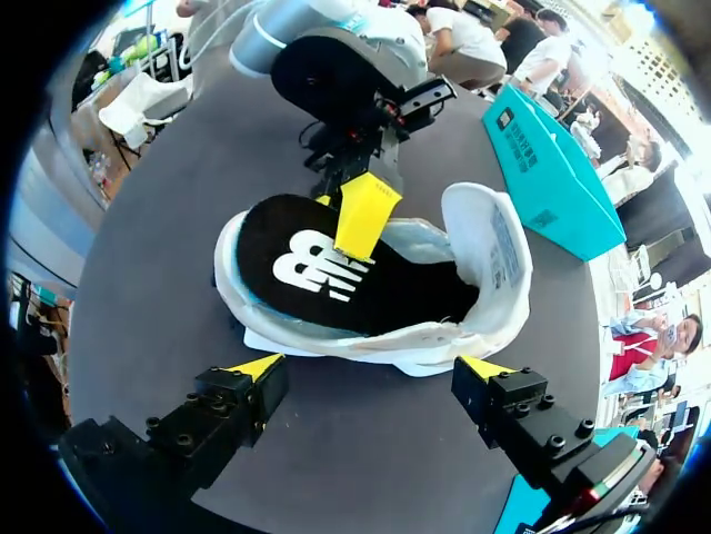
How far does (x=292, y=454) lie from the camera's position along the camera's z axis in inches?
6.08

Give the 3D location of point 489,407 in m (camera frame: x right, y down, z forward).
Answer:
(0.043, 0.049, 0.068)

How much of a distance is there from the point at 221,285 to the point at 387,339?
3.46 inches

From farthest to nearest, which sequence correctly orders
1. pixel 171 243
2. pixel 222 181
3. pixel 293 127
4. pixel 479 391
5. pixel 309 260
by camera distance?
1. pixel 293 127
2. pixel 222 181
3. pixel 171 243
4. pixel 309 260
5. pixel 479 391

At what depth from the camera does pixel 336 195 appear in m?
0.120

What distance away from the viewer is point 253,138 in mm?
258

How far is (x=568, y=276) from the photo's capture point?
1.152 ft

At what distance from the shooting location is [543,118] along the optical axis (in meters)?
0.404

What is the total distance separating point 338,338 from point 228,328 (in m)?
0.125

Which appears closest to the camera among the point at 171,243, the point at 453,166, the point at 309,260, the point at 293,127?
the point at 309,260

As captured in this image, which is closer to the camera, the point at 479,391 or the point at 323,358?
the point at 479,391

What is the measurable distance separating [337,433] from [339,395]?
0.123 feet

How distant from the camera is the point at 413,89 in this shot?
10.6cm

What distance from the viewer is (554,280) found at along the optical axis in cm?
32.8

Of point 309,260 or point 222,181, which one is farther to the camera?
point 222,181

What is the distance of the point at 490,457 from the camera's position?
0.636ft

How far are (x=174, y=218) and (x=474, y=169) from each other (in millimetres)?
460

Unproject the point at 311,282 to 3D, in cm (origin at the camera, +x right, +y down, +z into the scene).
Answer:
(-2.7, 0.4, 10.3)

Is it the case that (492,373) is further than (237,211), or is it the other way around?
(237,211)

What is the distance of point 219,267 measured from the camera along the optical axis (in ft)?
0.305

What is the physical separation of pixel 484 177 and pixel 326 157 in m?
0.327

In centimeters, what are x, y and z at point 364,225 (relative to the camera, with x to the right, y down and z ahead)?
(-0.3, -2.3, 11.1)

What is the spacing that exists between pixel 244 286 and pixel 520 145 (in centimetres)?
49.2
